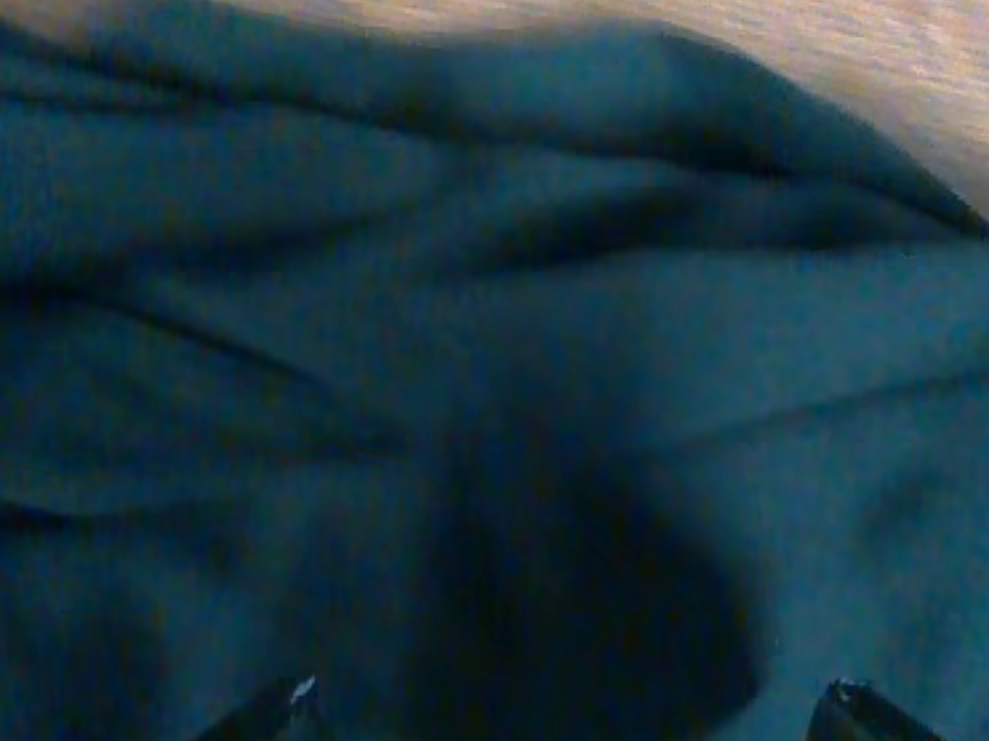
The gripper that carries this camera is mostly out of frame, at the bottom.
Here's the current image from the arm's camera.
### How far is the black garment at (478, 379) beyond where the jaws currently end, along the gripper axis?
about 6.6 cm

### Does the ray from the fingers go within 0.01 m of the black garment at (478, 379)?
no

